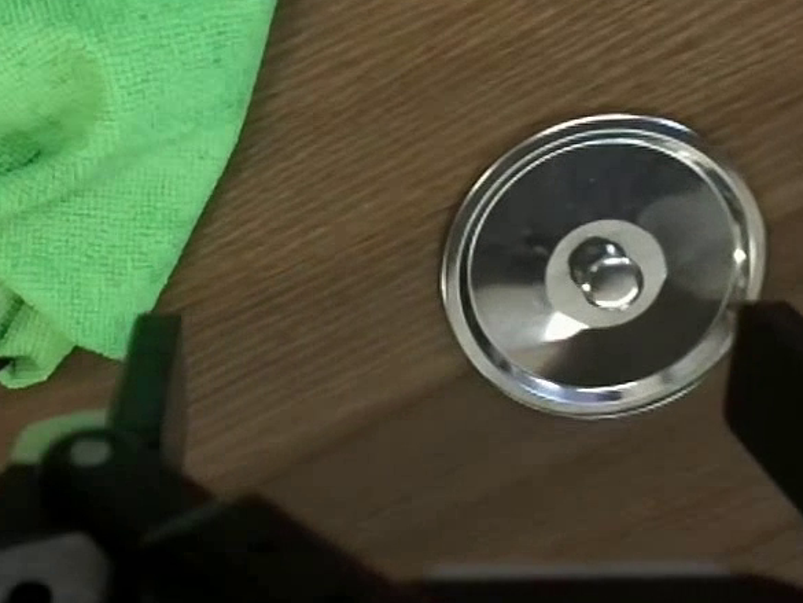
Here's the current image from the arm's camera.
How wide is the lid at [604, 256] from the gripper's point of view? 95 mm
